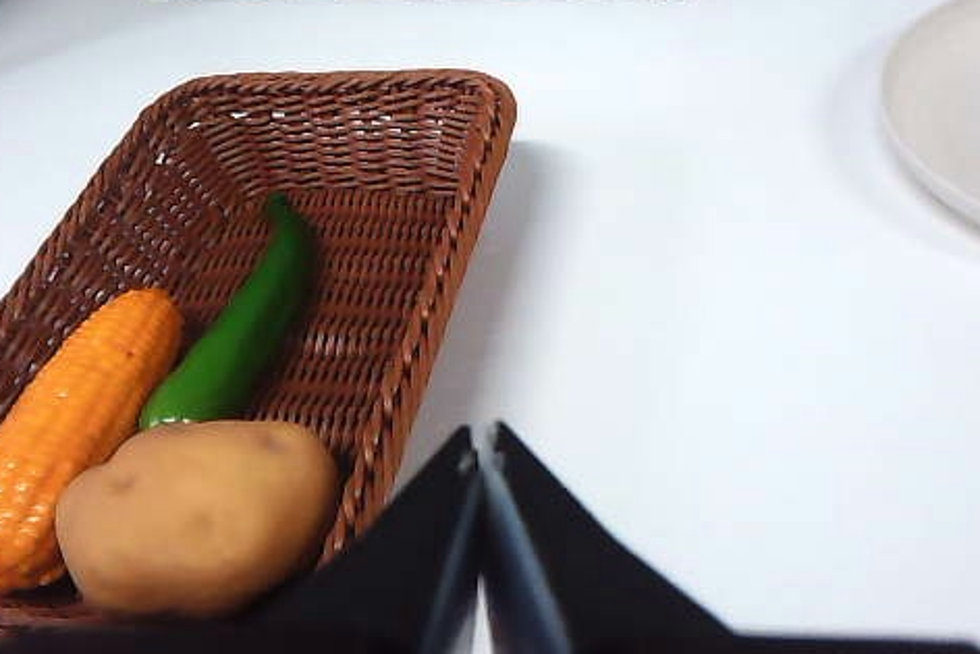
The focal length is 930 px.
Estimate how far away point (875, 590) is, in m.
0.309
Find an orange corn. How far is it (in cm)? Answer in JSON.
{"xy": [65, 439], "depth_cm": 34.0}
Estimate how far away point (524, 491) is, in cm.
10.8
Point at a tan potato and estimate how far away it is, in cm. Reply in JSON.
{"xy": [198, 513], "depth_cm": 29.1}
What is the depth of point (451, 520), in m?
0.100
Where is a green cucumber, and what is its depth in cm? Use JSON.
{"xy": [239, 324], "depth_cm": 38.0}
